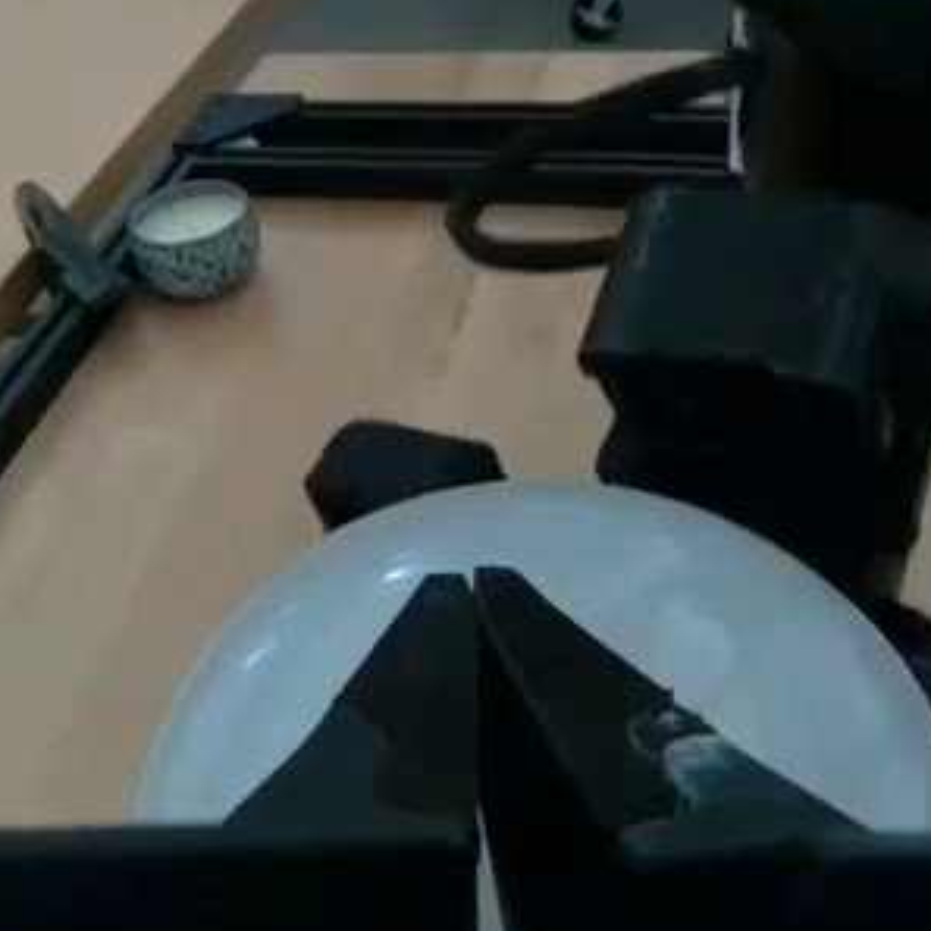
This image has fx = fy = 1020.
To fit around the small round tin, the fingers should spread 55 mm.
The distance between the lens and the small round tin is 416 mm.
